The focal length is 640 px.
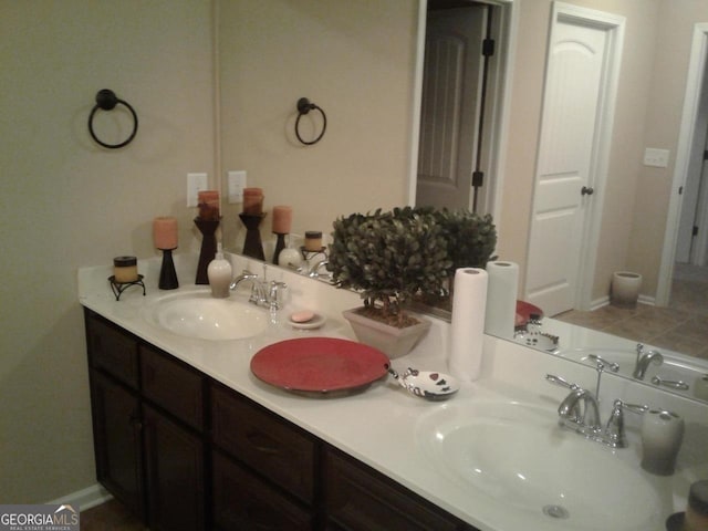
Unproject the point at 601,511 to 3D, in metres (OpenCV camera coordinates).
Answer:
(0.48, 0.48, 1.25)

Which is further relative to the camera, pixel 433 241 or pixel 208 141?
pixel 208 141

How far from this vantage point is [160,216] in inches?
95.0

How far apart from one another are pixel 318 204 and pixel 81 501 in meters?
1.44

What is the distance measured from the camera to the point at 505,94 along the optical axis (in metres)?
1.66

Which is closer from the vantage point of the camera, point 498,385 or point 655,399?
point 655,399

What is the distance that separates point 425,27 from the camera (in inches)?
72.7

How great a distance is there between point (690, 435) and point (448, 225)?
770mm

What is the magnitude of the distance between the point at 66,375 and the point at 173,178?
0.81 m

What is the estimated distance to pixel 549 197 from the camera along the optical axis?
5.33ft

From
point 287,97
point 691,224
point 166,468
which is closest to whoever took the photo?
point 691,224

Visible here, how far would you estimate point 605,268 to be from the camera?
5.05 ft

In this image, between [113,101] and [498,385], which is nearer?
[498,385]

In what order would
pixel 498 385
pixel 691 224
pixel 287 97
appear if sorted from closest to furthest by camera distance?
1. pixel 691 224
2. pixel 498 385
3. pixel 287 97

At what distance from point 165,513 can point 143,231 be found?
1.00 metres

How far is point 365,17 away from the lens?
2137 millimetres

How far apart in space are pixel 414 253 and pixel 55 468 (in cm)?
163

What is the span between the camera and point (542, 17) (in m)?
1.58

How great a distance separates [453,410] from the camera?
149cm

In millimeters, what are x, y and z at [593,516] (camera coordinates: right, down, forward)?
(466, 487, 1244)

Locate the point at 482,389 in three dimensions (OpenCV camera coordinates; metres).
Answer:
(0.32, 0.31, 1.61)

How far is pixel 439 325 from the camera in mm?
1807

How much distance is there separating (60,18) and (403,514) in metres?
1.83
